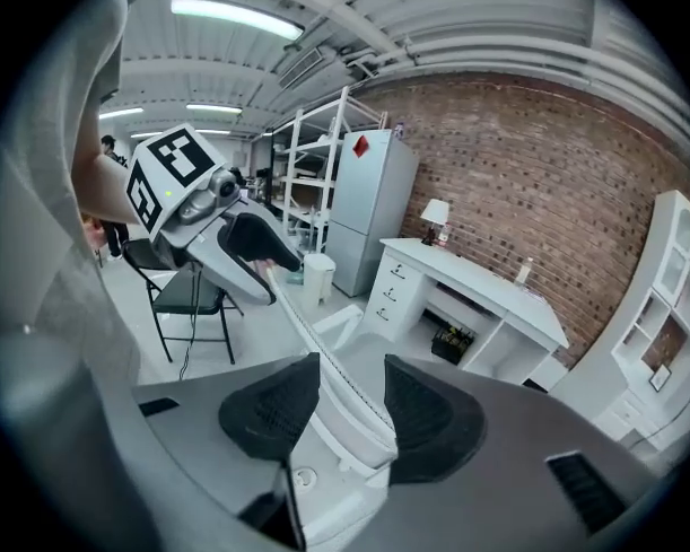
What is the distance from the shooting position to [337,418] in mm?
723

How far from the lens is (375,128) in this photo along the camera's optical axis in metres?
1.59

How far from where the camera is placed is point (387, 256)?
1148 mm

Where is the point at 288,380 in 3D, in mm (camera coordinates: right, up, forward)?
(-29, -53, 77)

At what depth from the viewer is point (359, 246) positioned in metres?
1.47

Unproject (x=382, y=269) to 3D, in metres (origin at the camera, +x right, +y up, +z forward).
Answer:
(0.268, 0.048, 1.205)

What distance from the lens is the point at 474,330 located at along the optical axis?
1109mm

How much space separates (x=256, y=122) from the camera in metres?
3.30

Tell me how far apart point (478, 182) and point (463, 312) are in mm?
1093

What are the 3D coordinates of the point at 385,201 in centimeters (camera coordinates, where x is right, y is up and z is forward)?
(33.9, 62.5, 133.2)

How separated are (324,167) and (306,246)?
1247 millimetres

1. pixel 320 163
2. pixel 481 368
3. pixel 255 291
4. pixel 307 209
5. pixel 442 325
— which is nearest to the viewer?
pixel 255 291

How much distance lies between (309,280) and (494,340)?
158.6 centimetres

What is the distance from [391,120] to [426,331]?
7.666 ft

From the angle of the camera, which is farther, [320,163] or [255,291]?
[320,163]

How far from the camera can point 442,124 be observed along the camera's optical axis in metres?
1.14

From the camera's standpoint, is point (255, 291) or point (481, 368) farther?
point (481, 368)

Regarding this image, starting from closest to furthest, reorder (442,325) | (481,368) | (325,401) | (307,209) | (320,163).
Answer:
(325,401)
(481,368)
(442,325)
(307,209)
(320,163)

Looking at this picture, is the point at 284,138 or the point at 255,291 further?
the point at 284,138

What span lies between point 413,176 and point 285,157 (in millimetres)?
2490

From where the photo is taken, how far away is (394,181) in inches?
50.61

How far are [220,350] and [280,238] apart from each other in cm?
114.2

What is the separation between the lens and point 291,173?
2090 mm
